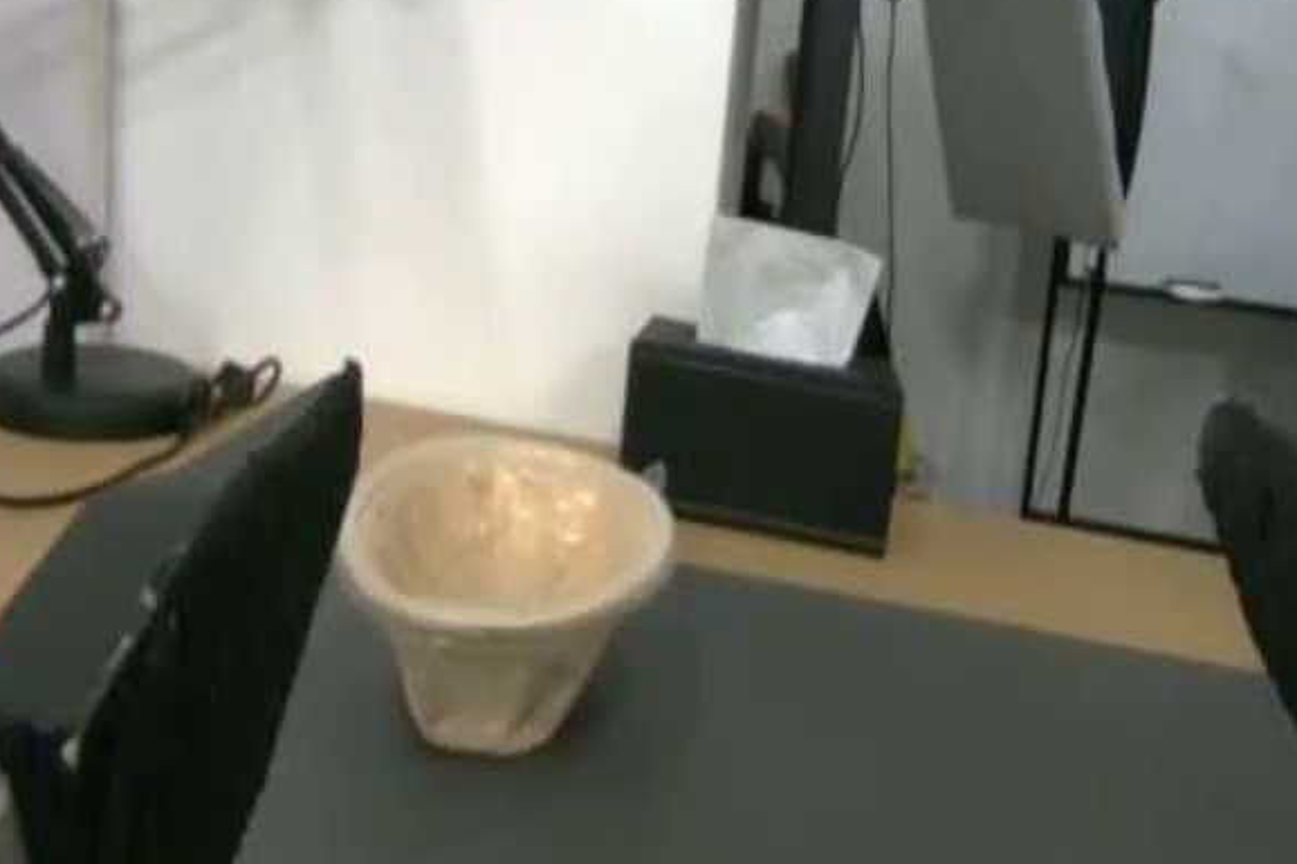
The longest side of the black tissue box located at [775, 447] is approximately twenty centimetres.
